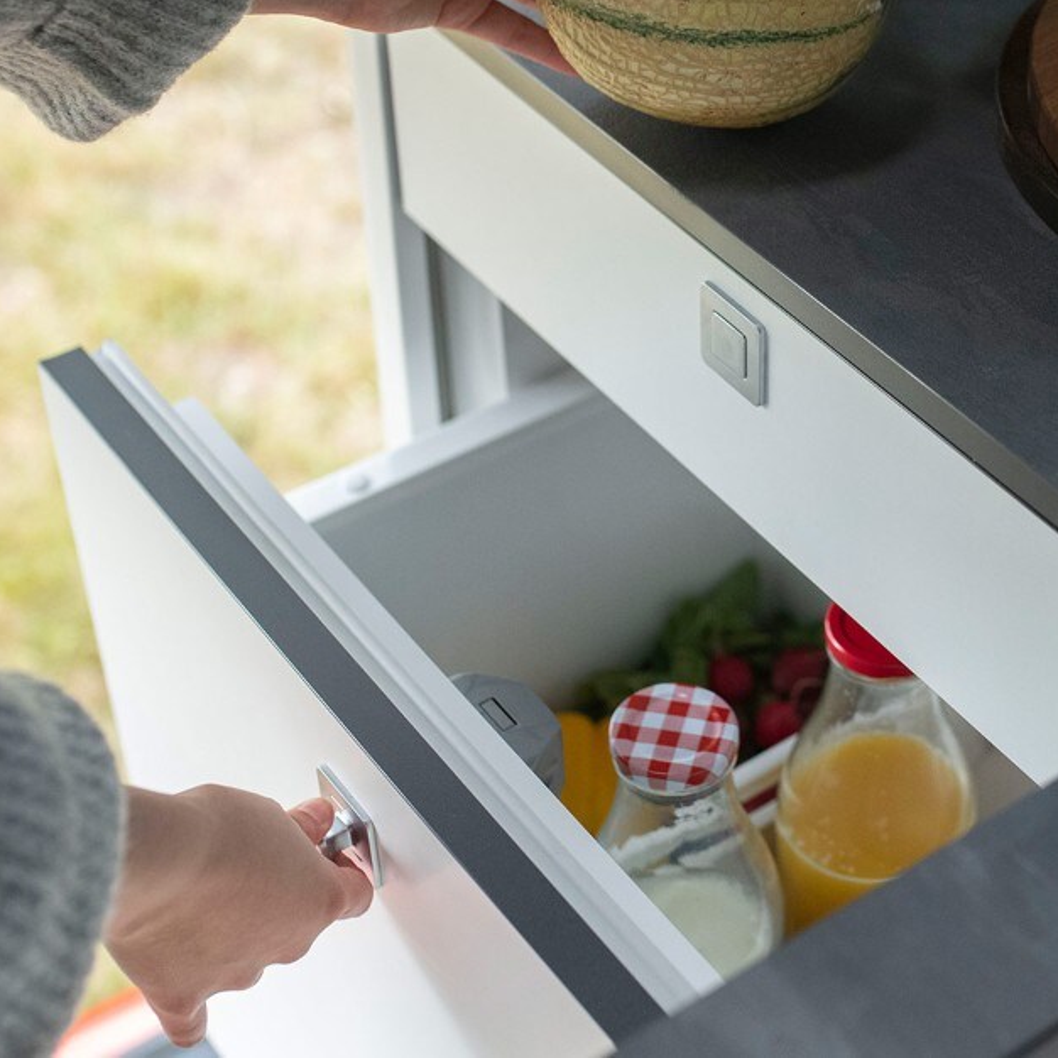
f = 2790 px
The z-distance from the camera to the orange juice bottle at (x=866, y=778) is 110 centimetres.
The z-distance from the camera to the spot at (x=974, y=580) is 93 centimetres.
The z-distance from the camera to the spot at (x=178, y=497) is 97 centimetres.
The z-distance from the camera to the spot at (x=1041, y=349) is 93 centimetres.
